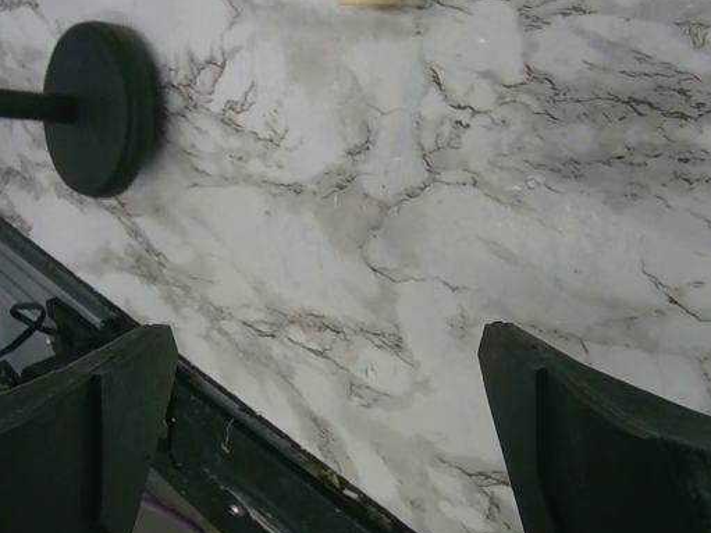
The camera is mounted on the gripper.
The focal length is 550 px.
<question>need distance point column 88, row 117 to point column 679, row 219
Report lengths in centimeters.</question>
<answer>33.9 cm</answer>
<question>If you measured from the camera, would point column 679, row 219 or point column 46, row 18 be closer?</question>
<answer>point column 679, row 219</answer>
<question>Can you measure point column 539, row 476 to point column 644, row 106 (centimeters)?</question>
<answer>13.3 cm</answer>
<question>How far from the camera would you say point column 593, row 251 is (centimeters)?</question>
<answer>20.5 cm</answer>
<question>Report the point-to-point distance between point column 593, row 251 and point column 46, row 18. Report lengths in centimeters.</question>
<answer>40.9 cm</answer>
